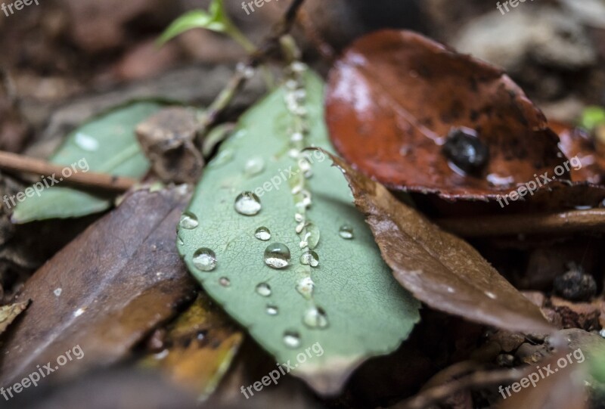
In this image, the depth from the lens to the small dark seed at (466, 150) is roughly 11.3cm.
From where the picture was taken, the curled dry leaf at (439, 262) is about 9.5cm away.
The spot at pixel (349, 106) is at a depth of 12.5cm.
